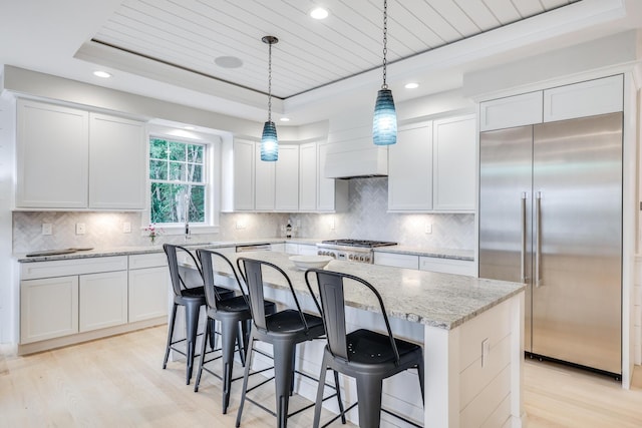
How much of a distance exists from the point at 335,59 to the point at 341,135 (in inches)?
56.2

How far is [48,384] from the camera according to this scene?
111 inches

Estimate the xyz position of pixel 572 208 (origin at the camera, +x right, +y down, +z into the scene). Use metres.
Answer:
(1.94, -0.04, 2.94)

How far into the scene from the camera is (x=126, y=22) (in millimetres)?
2865

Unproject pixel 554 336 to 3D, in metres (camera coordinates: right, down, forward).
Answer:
(1.87, 0.98, 3.04)

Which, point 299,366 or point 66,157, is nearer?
point 299,366

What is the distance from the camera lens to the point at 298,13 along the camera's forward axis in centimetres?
275

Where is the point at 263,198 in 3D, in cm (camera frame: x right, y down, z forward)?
(-84, -22, 550)

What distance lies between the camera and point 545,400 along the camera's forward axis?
2570 millimetres

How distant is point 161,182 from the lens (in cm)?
480

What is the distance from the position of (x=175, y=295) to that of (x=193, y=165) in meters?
2.62

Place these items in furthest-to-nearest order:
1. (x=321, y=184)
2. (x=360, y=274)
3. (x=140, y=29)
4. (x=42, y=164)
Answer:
(x=321, y=184), (x=42, y=164), (x=140, y=29), (x=360, y=274)

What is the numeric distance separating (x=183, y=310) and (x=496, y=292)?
2.56 m

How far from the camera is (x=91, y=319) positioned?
3725mm

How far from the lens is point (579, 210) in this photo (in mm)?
2904

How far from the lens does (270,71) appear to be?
359 cm

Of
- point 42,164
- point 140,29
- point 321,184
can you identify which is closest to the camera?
point 140,29

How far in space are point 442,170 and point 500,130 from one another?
85 centimetres

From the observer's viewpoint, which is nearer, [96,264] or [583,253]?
[583,253]

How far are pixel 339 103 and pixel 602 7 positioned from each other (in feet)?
8.24

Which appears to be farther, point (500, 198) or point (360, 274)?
point (500, 198)

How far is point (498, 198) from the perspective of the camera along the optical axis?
333cm

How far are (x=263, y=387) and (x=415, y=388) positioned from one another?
1.23m
